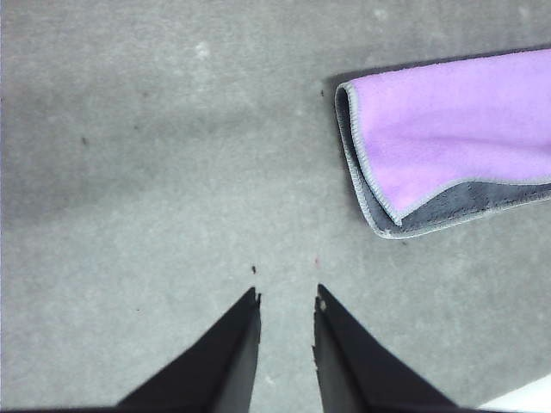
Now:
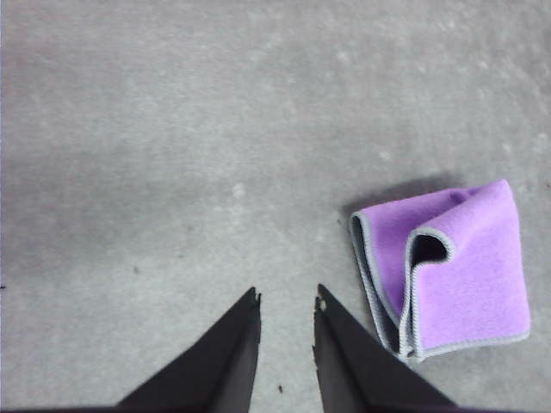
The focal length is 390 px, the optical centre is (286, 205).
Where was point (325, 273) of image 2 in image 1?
[305, 151]
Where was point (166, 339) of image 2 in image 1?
[126, 217]
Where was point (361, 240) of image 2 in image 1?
[346, 116]
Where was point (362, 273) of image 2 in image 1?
[347, 152]
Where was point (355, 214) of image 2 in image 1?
[342, 86]
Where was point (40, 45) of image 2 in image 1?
out of view
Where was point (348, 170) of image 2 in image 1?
[335, 31]
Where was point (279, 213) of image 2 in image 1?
[252, 81]
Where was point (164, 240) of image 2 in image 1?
[115, 107]
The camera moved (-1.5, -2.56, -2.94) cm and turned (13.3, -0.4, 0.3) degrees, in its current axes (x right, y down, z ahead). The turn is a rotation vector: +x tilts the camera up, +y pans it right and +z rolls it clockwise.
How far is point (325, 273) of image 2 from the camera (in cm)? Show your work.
Same point in image 1: (305, 151)
Lens distortion: small
With the camera's turn undone = (305, 151) rotated by (-13.3, 0.4, -0.3) degrees = (308, 242)
Disparity in y = 242 - 273 = -31 px
Pixels from centre = 242 - 205 = 37 px
Depth = (focal length · move down - pixels from centre · move ahead) / disparity = (390 · (-2.56) - 37 · (-2.94)) / (-31) = (-998.4 - (-108.78)) / (-31) = -889.62 / (-31) = 28.7 cm
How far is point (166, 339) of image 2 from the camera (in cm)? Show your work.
Same point in image 1: (126, 217)
Lens distortion: small
With the camera's turn undone = (126, 217) rotated by (-13.3, 0.4, -0.3) degrees = (124, 311)
Disparity in x = 124 - 166 = -42 px
Pixels from centre = 124 - 286 = -162 px
Depth = (focal length · move right - pixels from centre · move ahead) / disparity = (390 · (-1.5) - (-162) · (-2.94)) / (-42) = (-585 - 476.28) / (-42) = -1061.28 / (-42) = 25.3 cm
